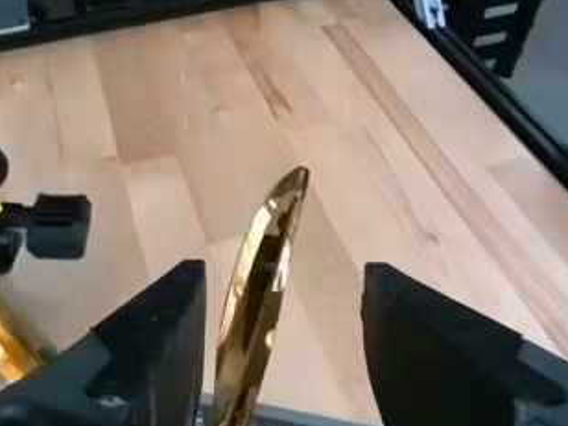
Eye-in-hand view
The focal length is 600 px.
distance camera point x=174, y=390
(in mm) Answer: 77 mm.
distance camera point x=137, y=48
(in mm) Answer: 589 mm.
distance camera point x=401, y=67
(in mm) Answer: 589 mm.
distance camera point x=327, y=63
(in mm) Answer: 587 mm.
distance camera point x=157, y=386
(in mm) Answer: 68 mm.
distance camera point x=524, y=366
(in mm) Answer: 69 mm.
